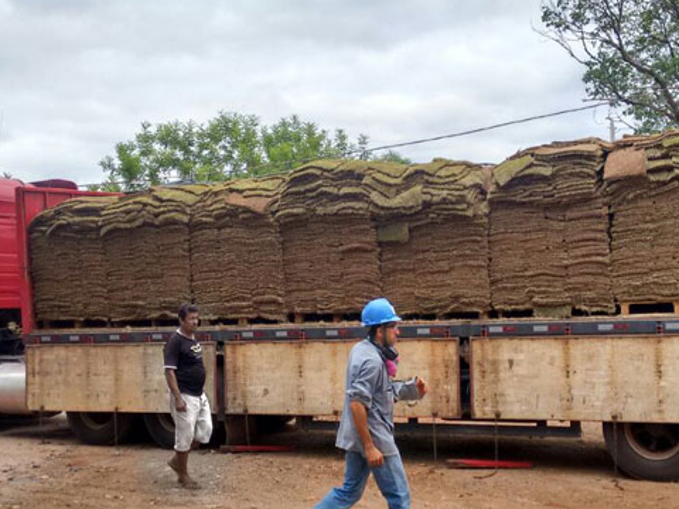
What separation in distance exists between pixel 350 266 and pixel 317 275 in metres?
0.45

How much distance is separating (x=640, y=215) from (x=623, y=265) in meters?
0.54

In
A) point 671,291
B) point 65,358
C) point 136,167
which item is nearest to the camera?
point 671,291

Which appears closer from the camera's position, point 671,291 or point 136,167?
point 671,291

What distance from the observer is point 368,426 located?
19.7ft

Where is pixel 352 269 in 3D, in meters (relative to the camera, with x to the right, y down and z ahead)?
(0.16, 0.18, 10.56)

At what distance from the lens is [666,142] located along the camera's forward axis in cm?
885

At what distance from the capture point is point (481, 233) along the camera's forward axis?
9803 millimetres

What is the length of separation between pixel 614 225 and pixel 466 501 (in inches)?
128

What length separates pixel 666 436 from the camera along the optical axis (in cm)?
915

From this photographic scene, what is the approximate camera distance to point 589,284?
9.22 m

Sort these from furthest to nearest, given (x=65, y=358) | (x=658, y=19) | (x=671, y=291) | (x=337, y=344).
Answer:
(x=658, y=19) → (x=65, y=358) → (x=337, y=344) → (x=671, y=291)

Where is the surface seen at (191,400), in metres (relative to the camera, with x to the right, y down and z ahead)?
(-1.52, 1.51, 9.10)

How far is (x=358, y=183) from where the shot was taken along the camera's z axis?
10474 mm

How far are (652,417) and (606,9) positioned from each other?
14.3m

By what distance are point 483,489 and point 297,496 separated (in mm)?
1874

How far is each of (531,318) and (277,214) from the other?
11.0ft

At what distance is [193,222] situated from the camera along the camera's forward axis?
11.6 m

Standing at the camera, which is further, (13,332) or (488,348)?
(13,332)

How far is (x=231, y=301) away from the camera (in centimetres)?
1134

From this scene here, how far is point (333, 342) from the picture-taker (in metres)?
10.6

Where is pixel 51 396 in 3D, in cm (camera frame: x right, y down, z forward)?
(-408, 202, 1259)
